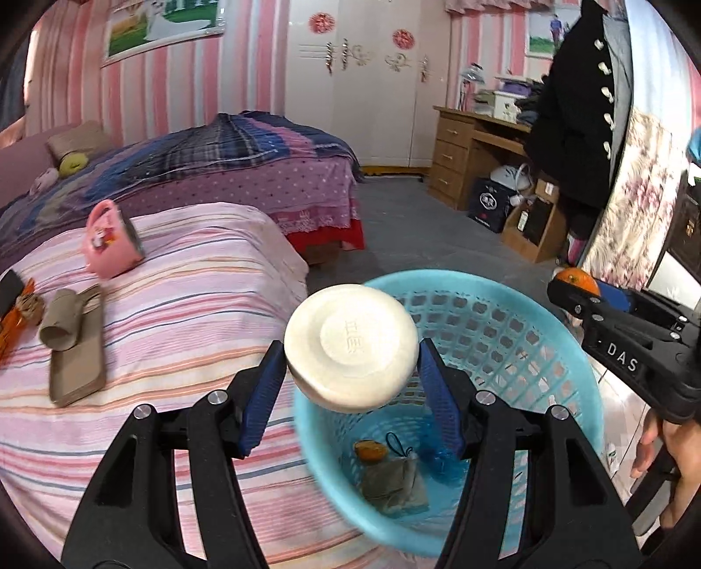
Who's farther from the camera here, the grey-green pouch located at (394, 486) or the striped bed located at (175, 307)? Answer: The grey-green pouch
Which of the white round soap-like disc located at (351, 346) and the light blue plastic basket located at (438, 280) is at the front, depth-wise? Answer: The white round soap-like disc
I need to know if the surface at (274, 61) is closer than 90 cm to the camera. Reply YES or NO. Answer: NO
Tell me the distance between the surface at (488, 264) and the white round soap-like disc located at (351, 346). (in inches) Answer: 52.9 in
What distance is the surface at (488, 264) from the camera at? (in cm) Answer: 125.2 cm
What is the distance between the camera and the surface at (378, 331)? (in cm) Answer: 11.2 cm
